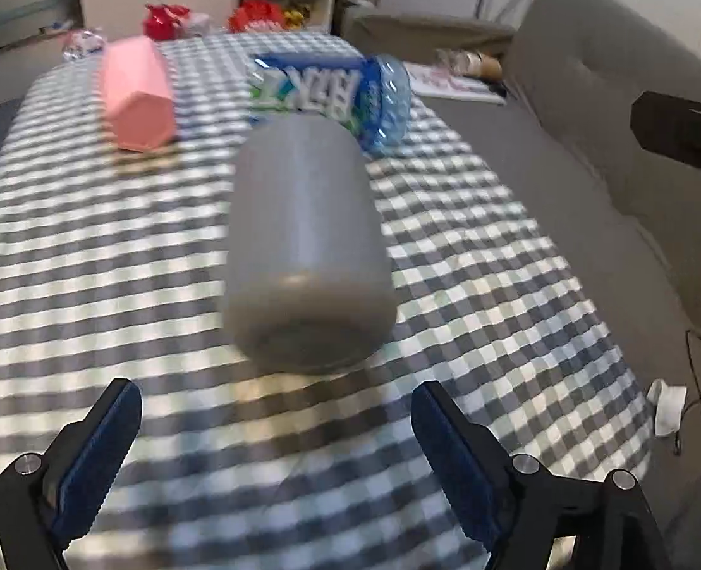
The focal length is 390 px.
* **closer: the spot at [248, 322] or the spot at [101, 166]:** The spot at [248, 322]
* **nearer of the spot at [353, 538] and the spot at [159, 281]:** The spot at [353, 538]
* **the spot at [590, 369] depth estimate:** 20.4 centimeters
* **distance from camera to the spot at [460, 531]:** 14.0 centimeters
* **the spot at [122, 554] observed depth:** 10.4 centimeters
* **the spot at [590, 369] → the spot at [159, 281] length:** 25.5 centimeters
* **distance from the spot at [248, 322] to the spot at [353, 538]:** 9.5 centimeters
